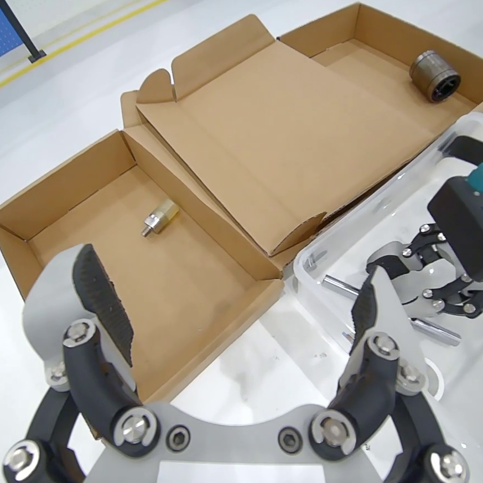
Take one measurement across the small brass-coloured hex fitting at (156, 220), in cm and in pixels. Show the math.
Real size ≈ 6.1 cm
Opposite edges: (142, 235), (174, 203)
Apparent size = √((174 − 142)² + (235 − 203)²) = 45 px
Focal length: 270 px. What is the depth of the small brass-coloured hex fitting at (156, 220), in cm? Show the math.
Depth = focal length × real size ÷ apparent size = 270 × 6.1 ÷ 45 = 36.6 cm
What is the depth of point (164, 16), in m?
2.05
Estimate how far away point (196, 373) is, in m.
0.25
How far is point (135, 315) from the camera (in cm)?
32.0
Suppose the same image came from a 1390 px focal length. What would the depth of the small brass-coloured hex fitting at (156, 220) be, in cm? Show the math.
Depth = focal length × real size ÷ apparent size = 1390 × 6.1 ÷ 45 = 188.4 cm
